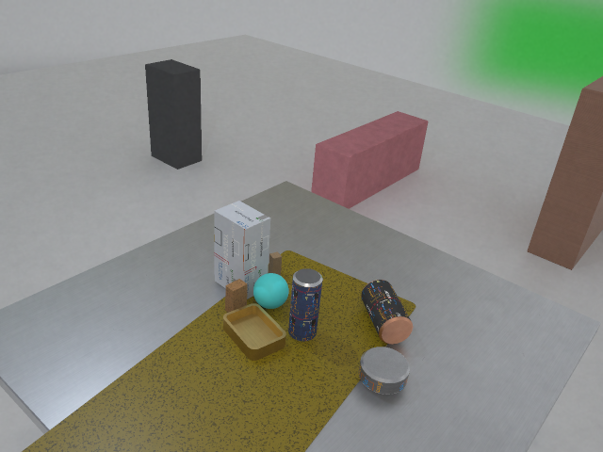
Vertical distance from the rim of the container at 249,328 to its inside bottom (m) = 0.02 metres
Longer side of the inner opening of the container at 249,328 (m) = 0.10 metres
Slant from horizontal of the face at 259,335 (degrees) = 0°
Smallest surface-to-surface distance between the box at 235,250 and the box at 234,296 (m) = 0.01 metres
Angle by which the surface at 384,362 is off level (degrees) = 0°
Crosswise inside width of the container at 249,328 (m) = 0.07 metres
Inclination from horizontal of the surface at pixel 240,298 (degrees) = 90°
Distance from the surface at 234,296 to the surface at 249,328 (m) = 0.07 metres
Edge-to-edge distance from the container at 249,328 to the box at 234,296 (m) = 0.01 metres
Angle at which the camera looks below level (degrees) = 31°
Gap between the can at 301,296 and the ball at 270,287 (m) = 0.04 metres
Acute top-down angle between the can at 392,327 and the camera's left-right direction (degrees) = 78°
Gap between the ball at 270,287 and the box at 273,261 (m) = 0.05 metres
